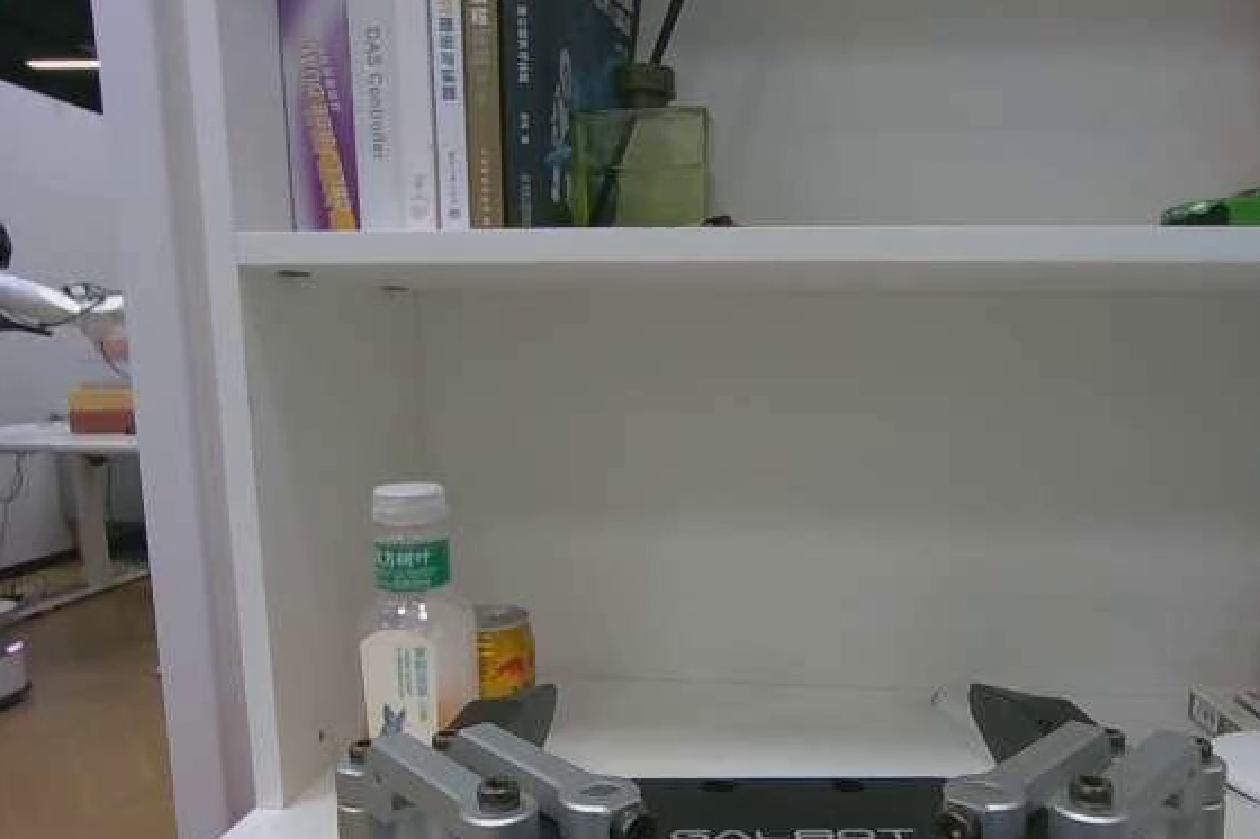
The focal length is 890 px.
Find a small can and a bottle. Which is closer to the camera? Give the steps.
Small can: pixel (502, 626), depth ≈ 62.3 cm
Bottle: pixel (417, 664), depth ≈ 48.9 cm
Depths: 48.9 < 62.3
Closer: bottle
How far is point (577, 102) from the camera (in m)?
0.572
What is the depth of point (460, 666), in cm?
51.7
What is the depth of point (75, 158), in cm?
386.9
